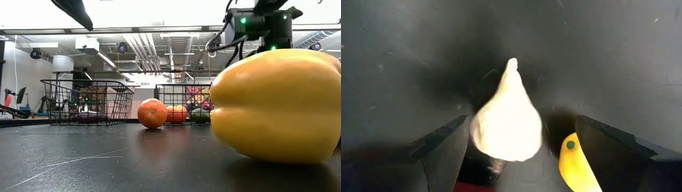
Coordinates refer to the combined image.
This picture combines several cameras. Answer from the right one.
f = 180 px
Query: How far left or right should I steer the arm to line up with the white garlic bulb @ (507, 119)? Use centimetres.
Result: left by 1.2 centimetres
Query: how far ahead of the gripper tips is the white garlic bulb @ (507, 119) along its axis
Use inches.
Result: 0.5 inches
